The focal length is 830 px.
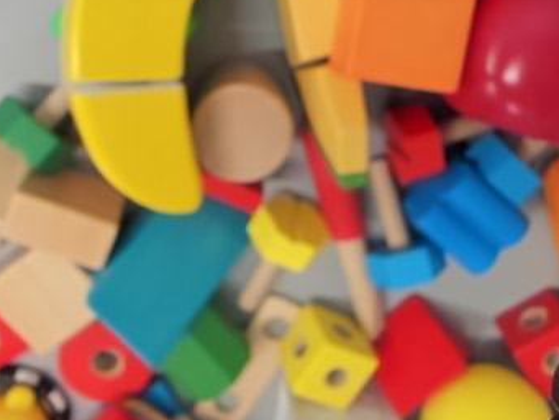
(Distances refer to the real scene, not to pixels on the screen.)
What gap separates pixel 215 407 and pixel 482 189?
0.584 feet

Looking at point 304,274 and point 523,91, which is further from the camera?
point 304,274

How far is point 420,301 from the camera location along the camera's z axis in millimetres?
411

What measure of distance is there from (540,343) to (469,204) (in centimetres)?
8.7

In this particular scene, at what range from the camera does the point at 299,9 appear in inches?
12.30

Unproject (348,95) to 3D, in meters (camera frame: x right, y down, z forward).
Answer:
(0.027, -0.044, 0.319)

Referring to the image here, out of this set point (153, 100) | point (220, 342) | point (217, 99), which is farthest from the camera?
point (220, 342)

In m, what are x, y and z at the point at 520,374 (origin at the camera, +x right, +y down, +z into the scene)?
(0.124, 0.085, 0.439)

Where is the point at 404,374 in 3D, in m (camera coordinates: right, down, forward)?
(0.059, 0.079, 0.405)

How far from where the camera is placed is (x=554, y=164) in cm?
38.3

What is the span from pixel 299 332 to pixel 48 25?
0.604 feet

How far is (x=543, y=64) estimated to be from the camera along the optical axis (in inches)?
11.89

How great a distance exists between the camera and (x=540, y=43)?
30.0cm

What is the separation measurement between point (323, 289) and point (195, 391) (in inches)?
3.08

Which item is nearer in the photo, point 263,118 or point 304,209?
point 263,118

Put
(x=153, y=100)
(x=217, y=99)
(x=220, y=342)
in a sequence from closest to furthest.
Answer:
(x=153, y=100), (x=217, y=99), (x=220, y=342)

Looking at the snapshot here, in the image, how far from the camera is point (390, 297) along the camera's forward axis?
416mm

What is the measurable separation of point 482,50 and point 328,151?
0.071 metres

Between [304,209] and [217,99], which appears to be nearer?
[217,99]

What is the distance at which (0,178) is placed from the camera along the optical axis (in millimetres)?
365

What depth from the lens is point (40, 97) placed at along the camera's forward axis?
1.201 ft

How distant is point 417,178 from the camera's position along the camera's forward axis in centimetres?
35.8

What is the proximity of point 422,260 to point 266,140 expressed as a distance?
94 mm
